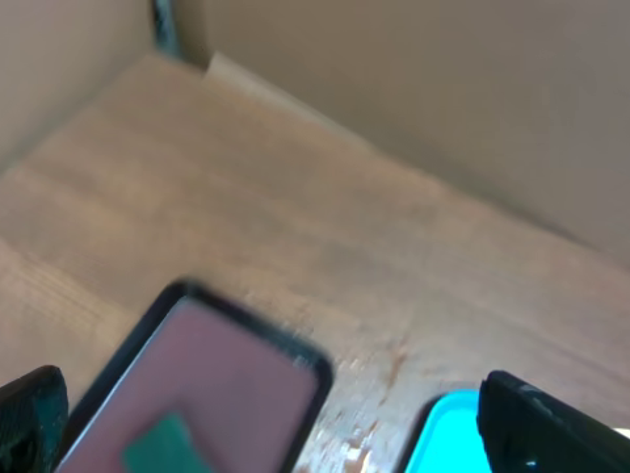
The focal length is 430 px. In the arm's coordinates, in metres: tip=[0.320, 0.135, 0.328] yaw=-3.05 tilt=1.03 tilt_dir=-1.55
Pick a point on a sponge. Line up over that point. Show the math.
Sponge: pixel (167, 446)
Spot straight below the gripper: below the picture
Gap right in the picture ~ -0.054 m
Gap up in the picture ~ 0.023 m
Picture right, in the arm's axes = (cos(yaw), sin(yaw)) = (cos(-3.05), sin(-3.05)) = (-0.996, -0.091)
Picture up, in the arm's axes = (-sin(yaw), cos(yaw)) = (0.091, -0.996)
Move = gap right * picture right + gap up * picture up = -0.054 * (-0.996, -0.091) + 0.023 * (0.091, -0.996) = (0.056, -0.018) m
New position = tip + move = (0.320, 0.135) + (0.056, -0.018) = (0.376, 0.117) m
Distance to move = sqrt(0.056**2 + (-0.018)**2) = 0.059 m
Lined up before moving (within 0.02 m)? 0.059 >= 0.02, so no
